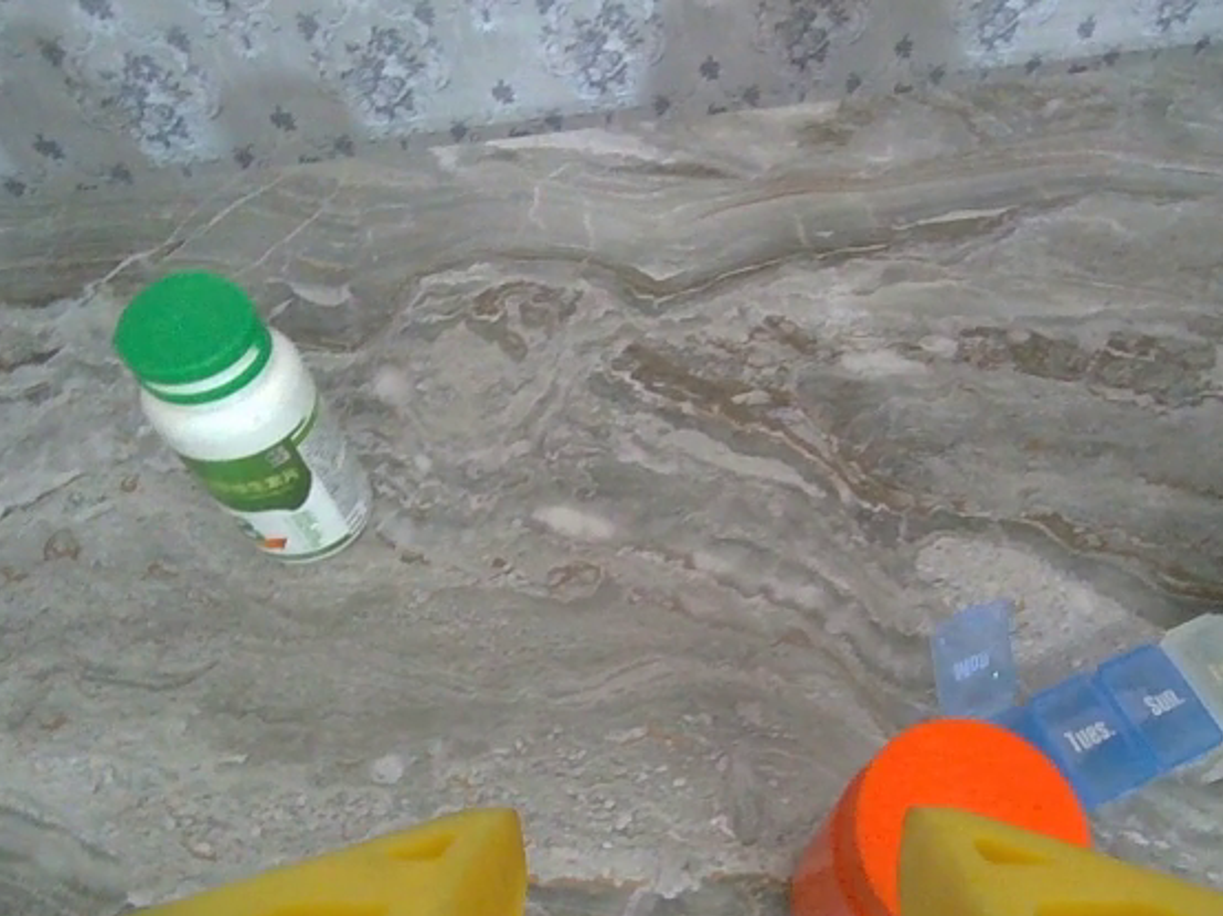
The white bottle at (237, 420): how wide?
48 mm
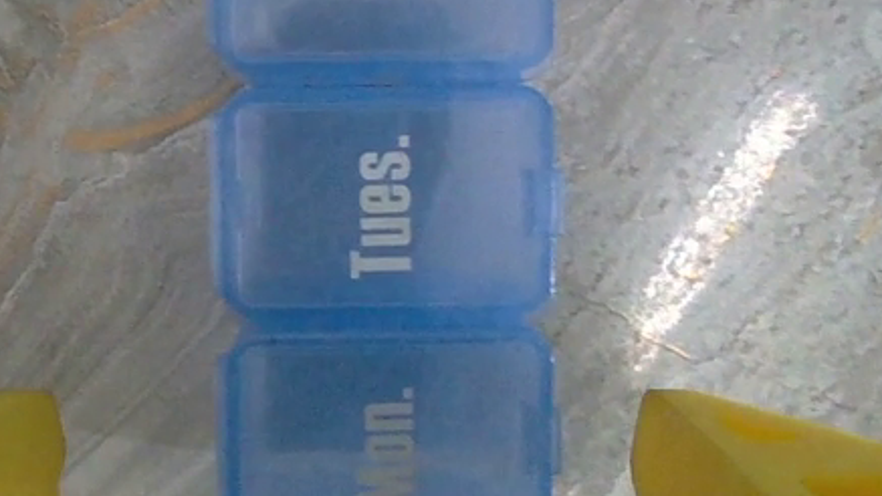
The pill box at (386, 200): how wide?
27 mm
